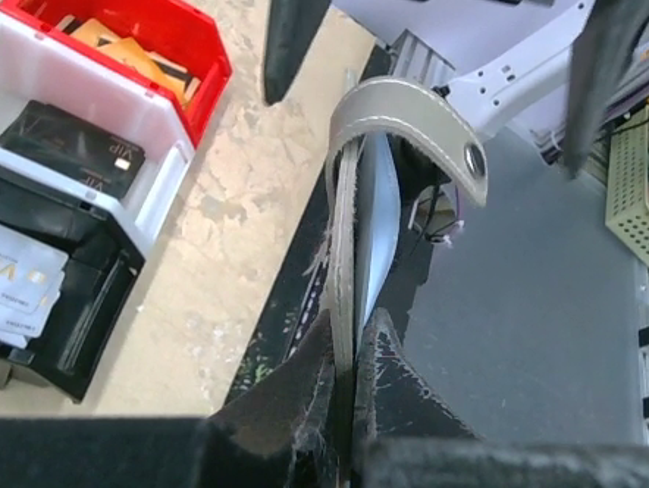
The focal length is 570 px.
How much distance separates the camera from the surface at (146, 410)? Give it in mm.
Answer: From the lens, the surface at (146, 410) is about 463 mm away.
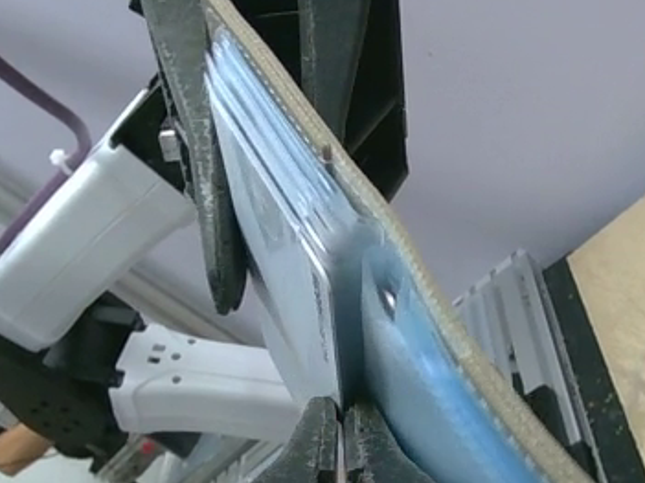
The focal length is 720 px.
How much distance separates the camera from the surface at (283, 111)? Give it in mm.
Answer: From the lens, the surface at (283, 111) is about 128 mm away.
